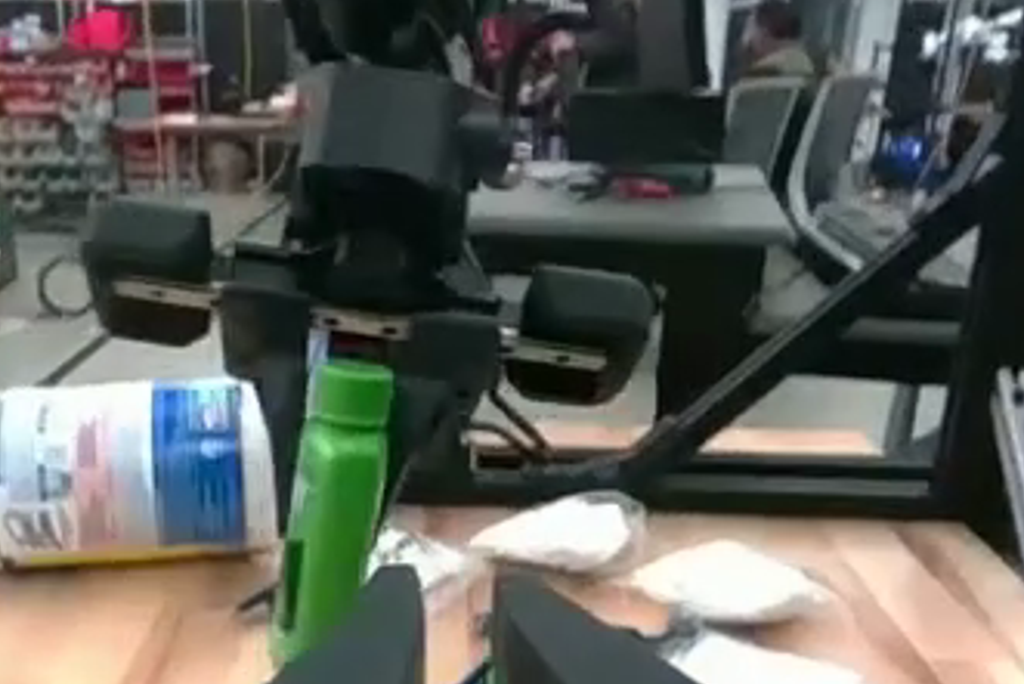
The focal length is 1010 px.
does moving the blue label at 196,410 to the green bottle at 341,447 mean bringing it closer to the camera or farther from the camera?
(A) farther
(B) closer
(B) closer

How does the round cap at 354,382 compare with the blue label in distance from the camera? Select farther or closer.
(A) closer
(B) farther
(A) closer

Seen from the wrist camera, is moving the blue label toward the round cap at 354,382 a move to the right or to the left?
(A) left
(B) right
(B) right

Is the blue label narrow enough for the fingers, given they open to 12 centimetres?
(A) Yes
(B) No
(A) Yes

